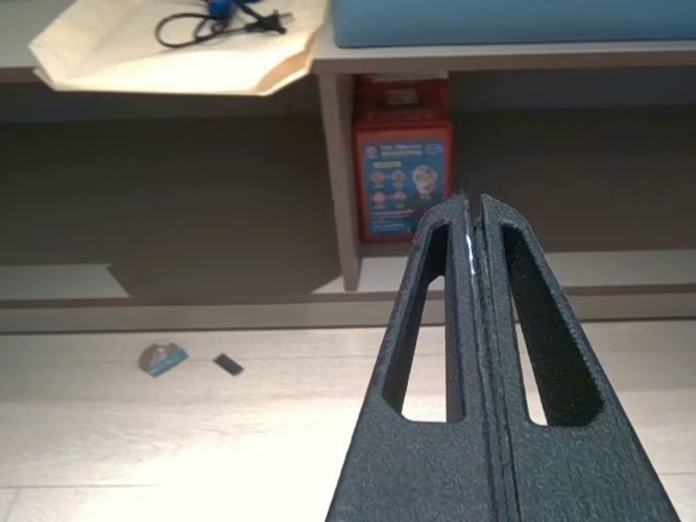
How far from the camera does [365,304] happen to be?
3.159 feet

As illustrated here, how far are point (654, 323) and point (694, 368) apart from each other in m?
0.090

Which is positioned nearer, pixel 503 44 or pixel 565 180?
pixel 503 44

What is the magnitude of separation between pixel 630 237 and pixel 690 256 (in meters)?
0.088

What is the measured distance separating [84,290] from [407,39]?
23.25 inches

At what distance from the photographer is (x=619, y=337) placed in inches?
37.18

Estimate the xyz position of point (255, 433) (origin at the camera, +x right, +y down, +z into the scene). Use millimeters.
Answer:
(-115, 220, 886)

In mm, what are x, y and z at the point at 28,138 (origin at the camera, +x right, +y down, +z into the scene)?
(-591, -231, 1323)

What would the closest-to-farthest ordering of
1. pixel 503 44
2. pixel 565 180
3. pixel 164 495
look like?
pixel 503 44, pixel 164 495, pixel 565 180

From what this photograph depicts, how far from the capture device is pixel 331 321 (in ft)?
3.258

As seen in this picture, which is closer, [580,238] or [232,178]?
[580,238]

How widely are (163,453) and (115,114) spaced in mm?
725

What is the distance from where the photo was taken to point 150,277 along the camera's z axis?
40.02 inches

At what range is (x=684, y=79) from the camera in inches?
47.75

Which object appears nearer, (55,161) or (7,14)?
(7,14)

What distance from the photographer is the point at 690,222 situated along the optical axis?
1.000 meters

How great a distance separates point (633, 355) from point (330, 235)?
47.7 cm

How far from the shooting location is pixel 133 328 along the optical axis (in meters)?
1.021

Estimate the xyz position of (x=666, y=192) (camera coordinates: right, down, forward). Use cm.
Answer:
(52.2, -11.2, 105.9)

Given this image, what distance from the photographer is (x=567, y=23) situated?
2.319ft

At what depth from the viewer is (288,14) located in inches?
31.42

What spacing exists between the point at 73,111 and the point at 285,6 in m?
0.687

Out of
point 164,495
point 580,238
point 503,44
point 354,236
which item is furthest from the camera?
point 580,238
